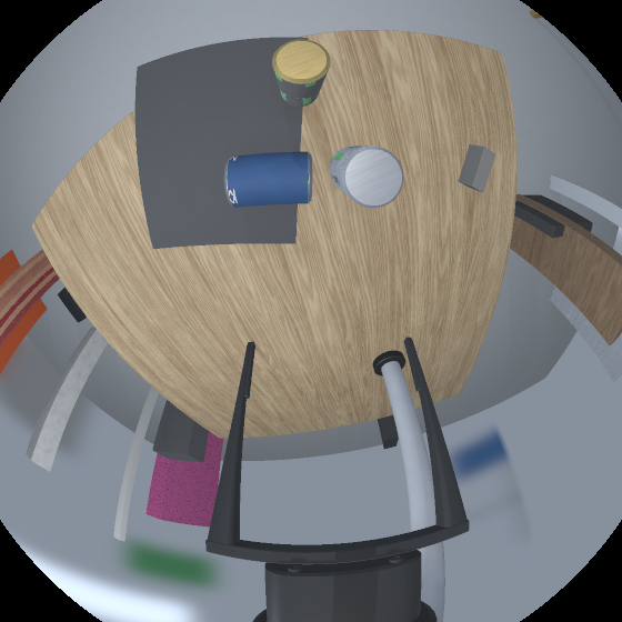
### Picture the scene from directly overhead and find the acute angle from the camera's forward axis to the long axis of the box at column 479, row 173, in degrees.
15 degrees

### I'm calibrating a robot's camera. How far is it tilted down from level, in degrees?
51 degrees

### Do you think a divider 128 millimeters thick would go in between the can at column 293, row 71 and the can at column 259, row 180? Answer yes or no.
No

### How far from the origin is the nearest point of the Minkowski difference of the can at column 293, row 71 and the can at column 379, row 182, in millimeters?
83 millimeters

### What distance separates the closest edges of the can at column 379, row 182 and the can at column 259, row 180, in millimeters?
29 millimeters

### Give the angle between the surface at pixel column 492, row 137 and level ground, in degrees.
0 degrees

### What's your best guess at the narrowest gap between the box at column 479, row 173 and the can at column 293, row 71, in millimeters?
264 millimeters

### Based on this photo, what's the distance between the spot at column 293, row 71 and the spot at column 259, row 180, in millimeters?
139 millimeters

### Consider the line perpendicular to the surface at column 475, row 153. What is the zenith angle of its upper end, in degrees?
89 degrees

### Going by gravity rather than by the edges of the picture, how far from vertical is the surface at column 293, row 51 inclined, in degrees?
90 degrees

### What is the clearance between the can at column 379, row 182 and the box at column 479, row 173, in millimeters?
157 millimeters

